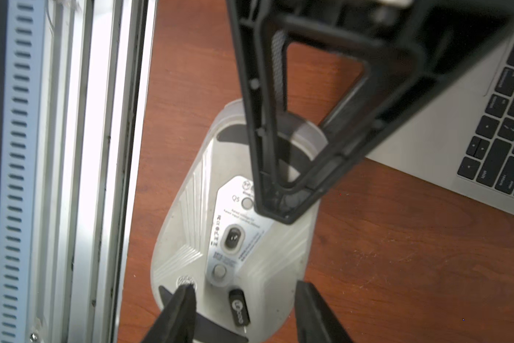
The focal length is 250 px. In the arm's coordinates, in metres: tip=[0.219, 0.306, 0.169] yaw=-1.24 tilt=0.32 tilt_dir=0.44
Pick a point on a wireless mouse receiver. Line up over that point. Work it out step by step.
Wireless mouse receiver: pixel (239, 310)
Going straight down, the gripper lands at: (250, 292)
Gap right in the picture ≈ -0.004 m
Gap up in the picture ≈ -0.007 m
Picture right, in the arm's axes = (cos(yaw), sin(yaw)) = (cos(-1.24), sin(-1.24)) = (0.325, -0.946)
Picture up, in the arm's axes = (-sin(yaw), cos(yaw)) = (0.946, 0.325)
Move = gap right × picture right + gap up × picture up = -0.004 × (0.325, -0.946) + (-0.007) × (0.946, 0.325) = (-0.008, 0.002) m
New position = tip + move = (0.219, 0.306) + (-0.008, 0.002) = (0.211, 0.308) m
Distance to move = √((-0.008)² + 0.002²) = 0.008 m
Lined up already (within 0.02 m)? 0.008 < 0.02, so yes
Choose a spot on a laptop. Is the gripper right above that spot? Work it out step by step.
Laptop: pixel (440, 155)
Going straight down, the gripper lands at: (250, 292)
Gap right in the picture ≈ 0.176 m
Gap up in the picture ≈ 0.035 m
Picture right, in the arm's axes = (cos(yaw), sin(yaw)) = (cos(-1.24), sin(-1.24)) = (0.325, -0.946)
Picture up, in the arm's axes = (-sin(yaw), cos(yaw)) = (0.946, 0.325)
Move = gap right × picture right + gap up × picture up = 0.176 × (0.325, -0.946) + 0.035 × (0.946, 0.325) = (0.090, -0.155) m
New position = tip + move = (0.219, 0.306) + (0.090, -0.155) = (0.309, 0.151) m
Distance to move = √(0.090² + (-0.155)²) = 0.179 m
Lined up (within 0.02 m)? 0.179 ≥ 0.02, so no
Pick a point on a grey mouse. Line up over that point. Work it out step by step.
Grey mouse: pixel (181, 239)
Going straight down, the gripper lands at: (250, 292)
Gap right in the picture ≈ -0.029 m
Gap up in the picture ≈ 0.018 m
Picture right, in the arm's axes = (cos(yaw), sin(yaw)) = (cos(-1.24), sin(-1.24)) = (0.325, -0.946)
Picture up, in the arm's axes = (-sin(yaw), cos(yaw)) = (0.946, 0.325)
Move = gap right × picture right + gap up × picture up = -0.029 × (0.325, -0.946) + 0.018 × (0.946, 0.325) = (0.008, 0.033) m
New position = tip + move = (0.219, 0.306) + (0.008, 0.033) = (0.227, 0.339) m
Distance to move = √(0.008² + 0.033²) = 0.034 m
Lined up already (within 0.02 m)? 0.034 ≥ 0.02, so no
